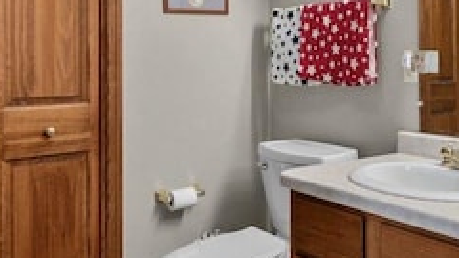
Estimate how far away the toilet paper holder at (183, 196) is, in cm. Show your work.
Opposite edges: (154, 199), (204, 193)
True size: about 21.2 cm
Size in pixels = sqrt((204 - 154)^2 + (199 - 193)^2) = 50 px
Focal length: about 570 px
Depth = focal length * true size / size in pixels = 570 * 21.2 / 50 = 241.7 cm
